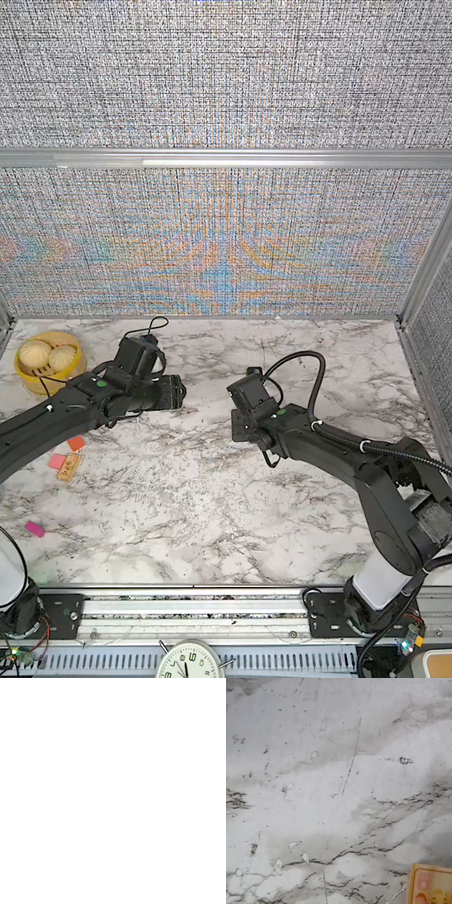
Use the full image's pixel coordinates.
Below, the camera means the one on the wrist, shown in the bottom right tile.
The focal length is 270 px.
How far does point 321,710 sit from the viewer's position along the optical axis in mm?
210

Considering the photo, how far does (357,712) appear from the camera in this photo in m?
0.20

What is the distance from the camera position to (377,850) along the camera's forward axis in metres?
0.17

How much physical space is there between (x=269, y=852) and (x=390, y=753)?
10.2 cm

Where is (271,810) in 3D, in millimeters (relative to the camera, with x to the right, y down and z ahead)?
(-44, 14, 198)

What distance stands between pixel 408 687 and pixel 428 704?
20 millimetres

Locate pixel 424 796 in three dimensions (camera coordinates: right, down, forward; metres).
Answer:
(0.056, 0.003, 0.169)

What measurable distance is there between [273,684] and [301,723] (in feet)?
0.13

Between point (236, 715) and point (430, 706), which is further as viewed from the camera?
point (236, 715)

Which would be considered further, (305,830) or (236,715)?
(236,715)

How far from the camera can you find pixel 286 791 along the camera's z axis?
199 millimetres

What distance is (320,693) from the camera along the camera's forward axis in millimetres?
214

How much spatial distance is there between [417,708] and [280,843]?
0.13m

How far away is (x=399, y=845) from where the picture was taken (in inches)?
6.49

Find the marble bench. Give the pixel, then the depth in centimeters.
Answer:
(240, 767), 21.5 centimeters

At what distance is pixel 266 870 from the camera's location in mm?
187

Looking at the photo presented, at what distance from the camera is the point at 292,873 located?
18.1 cm

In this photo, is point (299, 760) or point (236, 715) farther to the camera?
point (236, 715)
